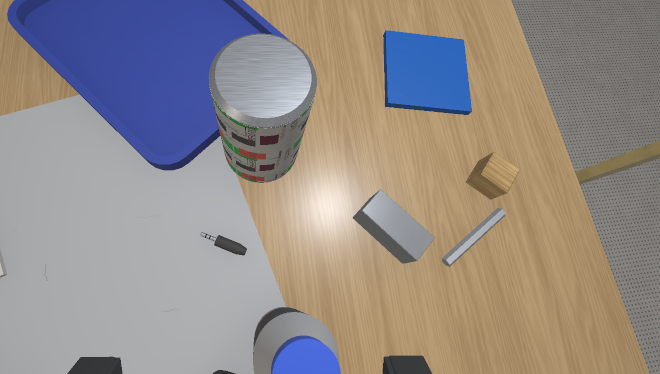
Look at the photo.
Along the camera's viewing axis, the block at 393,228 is 30 centimeters out.
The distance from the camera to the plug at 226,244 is 29 centimeters.
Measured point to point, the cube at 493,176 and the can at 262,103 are 23 centimeters apart.
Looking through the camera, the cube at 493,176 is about 34 centimeters away.
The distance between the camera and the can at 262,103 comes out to 21 centimeters.
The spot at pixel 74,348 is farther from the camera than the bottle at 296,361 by 10 centimeters.
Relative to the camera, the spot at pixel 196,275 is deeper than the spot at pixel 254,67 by 7 centimeters.
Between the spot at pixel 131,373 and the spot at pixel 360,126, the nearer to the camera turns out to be the spot at pixel 131,373.
